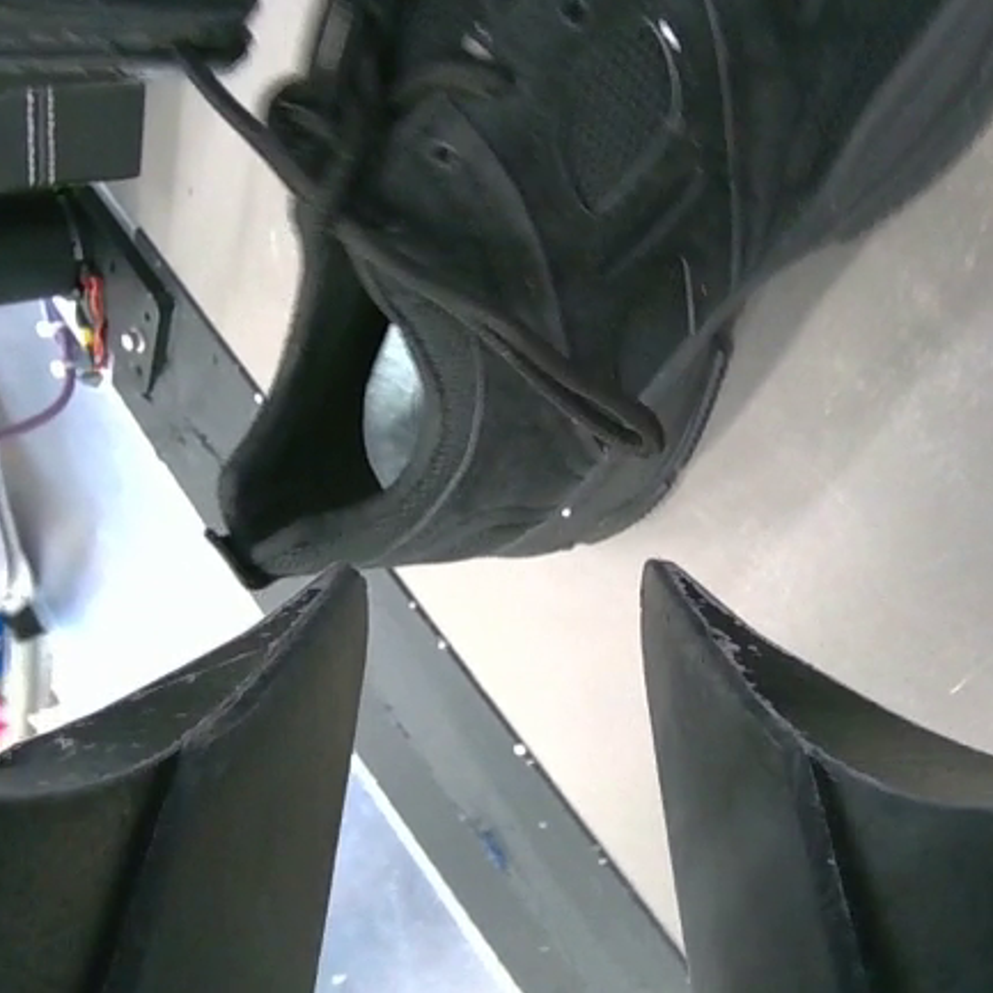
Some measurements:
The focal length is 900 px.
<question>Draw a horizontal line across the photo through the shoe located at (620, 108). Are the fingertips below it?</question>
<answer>Yep</answer>
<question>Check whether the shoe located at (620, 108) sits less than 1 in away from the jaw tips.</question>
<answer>Nope</answer>
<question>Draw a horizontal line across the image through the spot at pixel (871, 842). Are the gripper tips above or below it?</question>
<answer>Above</answer>
